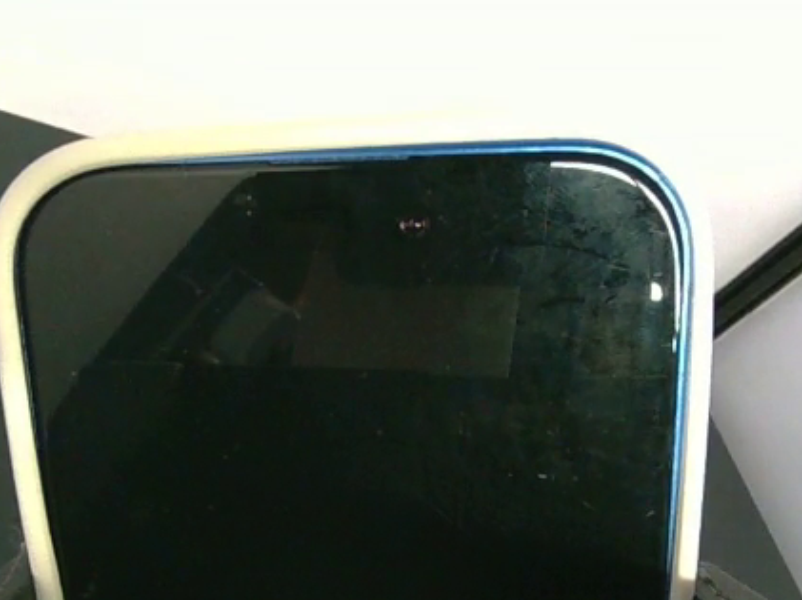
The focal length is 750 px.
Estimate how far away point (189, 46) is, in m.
0.501
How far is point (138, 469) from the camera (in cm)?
8.7
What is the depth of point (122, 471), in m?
0.087
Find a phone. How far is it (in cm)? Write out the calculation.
Pixel: (359, 410)
Opposite edges: (14, 467), (701, 467)
Span in the image = 701 - 14 = 687 px
Actual span ~ 7.9 cm
Distance from the camera = focal length * actual span / span in the image = 750 * 7.9 / 687 = 8.6 cm
